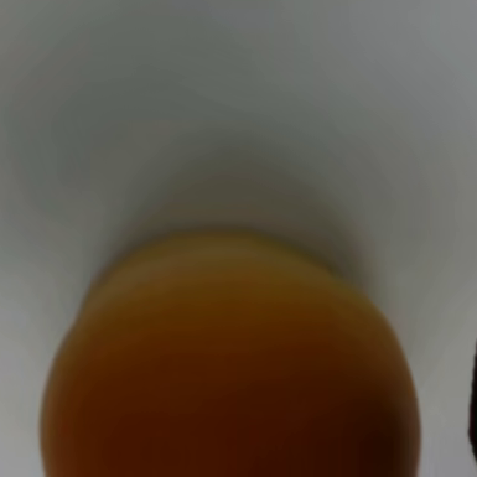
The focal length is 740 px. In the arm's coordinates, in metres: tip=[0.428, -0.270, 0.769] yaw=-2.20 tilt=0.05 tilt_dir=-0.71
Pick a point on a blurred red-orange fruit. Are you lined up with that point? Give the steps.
Blurred red-orange fruit: at (232, 366)
Spot straight below the gripper: (197, 369)
Gap right in the picture ≈ 0.006 m
Gap up in the picture ≈ -0.001 m
Picture right, in the arm's axes = (cos(yaw), sin(yaw)) = (cos(-2.20), sin(-2.20)) = (-0.589, -0.808)
Picture up, in the arm's axes = (-sin(yaw), cos(yaw)) = (0.808, -0.589)
Move = gap right × picture right + gap up × picture up = 0.006 × (-0.589, -0.808) + (-0.001) × (0.808, -0.589) = (-0.004, -0.004) m
New position = tip + move = (0.428, -0.270) + (-0.004, -0.004) = (0.424, -0.274) m
Length of the move = √((-0.004)² + (-0.004)²) = 0.006 m
Lined up (within 0.02 m)? 0.006 < 0.02, so yes
